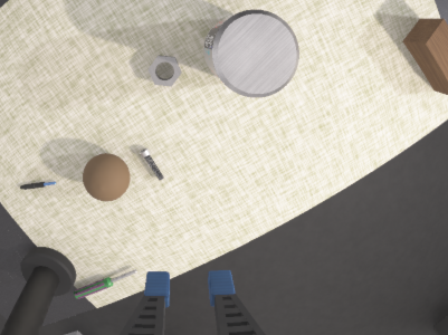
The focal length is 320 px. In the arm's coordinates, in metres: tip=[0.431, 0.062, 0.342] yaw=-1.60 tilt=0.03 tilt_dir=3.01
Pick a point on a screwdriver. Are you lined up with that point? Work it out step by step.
Screwdriver: at (99, 285)
Where the gripper would land: (183, 123)
Error right in the image ≈ -0.128 m
Error up in the image ≈ -0.244 m
Image right, in the arm's axes = (cos(yaw), sin(yaw)) = (cos(-1.60), sin(-1.60)) = (-0.029, -1.000)
Image up, in the arm's axes = (-sin(yaw), cos(yaw)) = (1.000, -0.029)
Move = error right × image right + error up × image up = -0.128 × (-0.029, -1.000) + (-0.244) × (1.000, -0.029) = (-0.240, 0.135) m
Goal = tip + move = (0.431, 0.062) + (-0.240, 0.135) = (0.191, 0.197) m
Distance to move = √((-0.240)² + 0.135²) = 0.275 m
Lined up (within 0.02 m)? 0.275 ≥ 0.02, so no
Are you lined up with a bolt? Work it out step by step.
Bolt: at (151, 163)
Where the gripper would land: (183, 123)
Error right in the image ≈ -0.039 m
Error up in the image ≈ -0.047 m
Image right, in the arm's axes = (cos(yaw), sin(yaw)) = (cos(-1.60), sin(-1.60)) = (-0.029, -1.000)
Image up, in the arm's axes = (-sin(yaw), cos(yaw)) = (1.000, -0.029)
Move = error right × image right + error up × image up = -0.039 × (-0.029, -1.000) + (-0.047) × (1.000, -0.029) = (-0.046, 0.040) m
Goal = tip + move = (0.431, 0.062) + (-0.046, 0.040) = (0.385, 0.102) m
Distance to move = √((-0.046)² + 0.040²) = 0.061 m
Lined up (within 0.02 m)? 0.061 ≥ 0.02, so no
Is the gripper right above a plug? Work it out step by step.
Plug: at (36, 185)
Where the gripper would land: (183, 123)
Error right in the image ≈ -0.198 m
Error up in the image ≈ -0.080 m
Image right, in the arm's axes = (cos(yaw), sin(yaw)) = (cos(-1.60), sin(-1.60)) = (-0.029, -1.000)
Image up, in the arm's axes = (-sin(yaw), cos(yaw)) = (1.000, -0.029)
Move = error right × image right + error up × image up = -0.198 × (-0.029, -1.000) + (-0.080) × (1.000, -0.029) = (-0.074, 0.200) m
Goal = tip + move = (0.431, 0.062) + (-0.074, 0.200) = (0.357, 0.262) m
Distance to move = √((-0.074)² + 0.200²) = 0.213 m
Lined up (within 0.02 m)? 0.213 ≥ 0.02, so no
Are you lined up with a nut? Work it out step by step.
Nut: at (158, 77)
Where the gripper would land: (183, 123)
Error right in the image ≈ -0.028 m
Error up in the image ≈ 0.056 m
Image right, in the arm's axes = (cos(yaw), sin(yaw)) = (cos(-1.60), sin(-1.60)) = (-0.029, -1.000)
Image up, in the arm's axes = (-sin(yaw), cos(yaw)) = (1.000, -0.029)
Move = error right × image right + error up × image up = -0.028 × (-0.029, -1.000) + 0.056 × (1.000, -0.029) = (0.057, 0.026) m
Goal = tip + move = (0.431, 0.062) + (0.057, 0.026) = (0.488, 0.088) m
Distance to move = √(0.057² + 0.026²) = 0.063 m
Lined up (within 0.02 m)? 0.063 ≥ 0.02, so no
